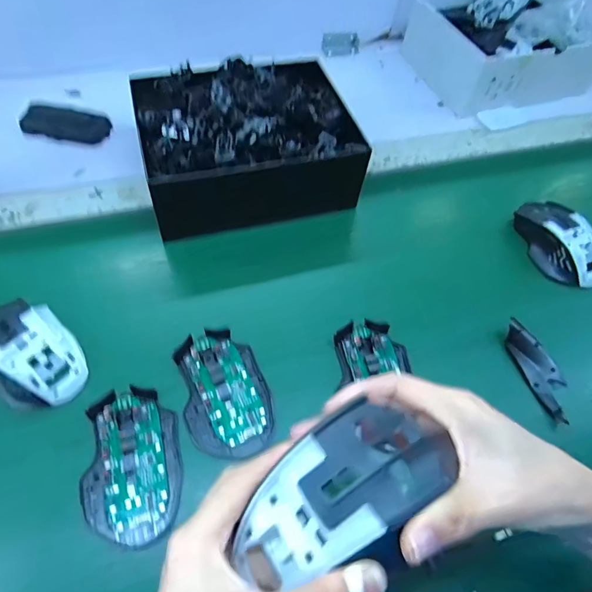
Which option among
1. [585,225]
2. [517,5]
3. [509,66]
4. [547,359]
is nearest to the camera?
[547,359]

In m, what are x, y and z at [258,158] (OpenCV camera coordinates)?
(-0.038, -0.138, 0.429)

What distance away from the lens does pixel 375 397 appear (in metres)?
0.234

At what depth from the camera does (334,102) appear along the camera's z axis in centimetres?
47.9

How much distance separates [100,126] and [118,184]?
104mm

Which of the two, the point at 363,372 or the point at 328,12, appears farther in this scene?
the point at 328,12

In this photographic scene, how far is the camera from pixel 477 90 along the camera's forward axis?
59.9cm

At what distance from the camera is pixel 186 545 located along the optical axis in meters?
0.198

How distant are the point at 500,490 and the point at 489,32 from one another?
0.669m

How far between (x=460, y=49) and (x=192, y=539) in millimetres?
661

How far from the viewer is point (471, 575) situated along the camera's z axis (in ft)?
1.060

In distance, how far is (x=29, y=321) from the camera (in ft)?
1.198

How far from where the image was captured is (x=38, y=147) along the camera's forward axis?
0.523 m

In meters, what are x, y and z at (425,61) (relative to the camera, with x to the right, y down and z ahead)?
(0.204, -0.371, 0.677)

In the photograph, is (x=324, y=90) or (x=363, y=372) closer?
(x=363, y=372)

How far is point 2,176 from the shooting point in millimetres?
497

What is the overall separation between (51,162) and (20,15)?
438 millimetres

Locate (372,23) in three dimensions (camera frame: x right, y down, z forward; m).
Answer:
(0.142, -0.508, 0.796)

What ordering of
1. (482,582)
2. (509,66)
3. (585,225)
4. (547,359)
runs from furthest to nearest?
1. (509,66)
2. (585,225)
3. (547,359)
4. (482,582)

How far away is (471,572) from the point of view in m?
0.323

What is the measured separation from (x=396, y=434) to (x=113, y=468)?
23.3 cm

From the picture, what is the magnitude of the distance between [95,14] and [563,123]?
2.736 ft

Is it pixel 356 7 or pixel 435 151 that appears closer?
pixel 435 151
